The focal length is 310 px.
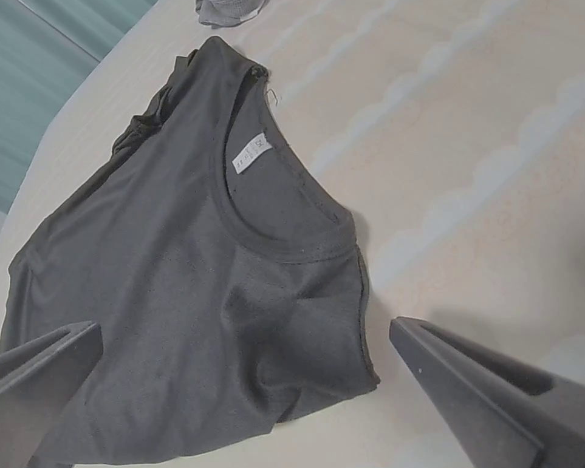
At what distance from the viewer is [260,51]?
277 mm

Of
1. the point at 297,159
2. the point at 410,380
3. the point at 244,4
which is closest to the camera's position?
the point at 410,380

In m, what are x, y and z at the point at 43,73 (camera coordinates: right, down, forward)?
(-1.356, -0.841, 1.231)

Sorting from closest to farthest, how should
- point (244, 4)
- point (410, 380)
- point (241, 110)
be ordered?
point (410, 380)
point (241, 110)
point (244, 4)

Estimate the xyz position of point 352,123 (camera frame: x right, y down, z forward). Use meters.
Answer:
(0.037, -0.065, 0.182)

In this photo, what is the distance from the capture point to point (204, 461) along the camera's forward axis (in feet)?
0.49

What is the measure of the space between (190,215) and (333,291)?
0.422 ft

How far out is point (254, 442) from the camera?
14.1 cm

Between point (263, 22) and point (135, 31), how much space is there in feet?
2.94

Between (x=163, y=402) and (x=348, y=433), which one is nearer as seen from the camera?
(x=348, y=433)

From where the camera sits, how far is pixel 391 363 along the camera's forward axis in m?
0.13

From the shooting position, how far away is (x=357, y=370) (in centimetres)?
13.0

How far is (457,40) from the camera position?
15.8cm

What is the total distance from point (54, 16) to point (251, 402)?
5.988 feet

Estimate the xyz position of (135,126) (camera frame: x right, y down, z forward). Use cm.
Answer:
(-17.9, -12.0, 31.7)

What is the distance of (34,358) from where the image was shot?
0.06 meters

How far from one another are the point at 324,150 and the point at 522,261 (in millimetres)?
119

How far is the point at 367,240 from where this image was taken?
0.496ft

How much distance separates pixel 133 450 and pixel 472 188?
23.8 centimetres

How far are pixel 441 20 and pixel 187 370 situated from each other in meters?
0.27

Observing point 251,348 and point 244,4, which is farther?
point 244,4

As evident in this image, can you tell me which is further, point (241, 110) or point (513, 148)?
point (241, 110)

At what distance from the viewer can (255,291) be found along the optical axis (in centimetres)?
16.9
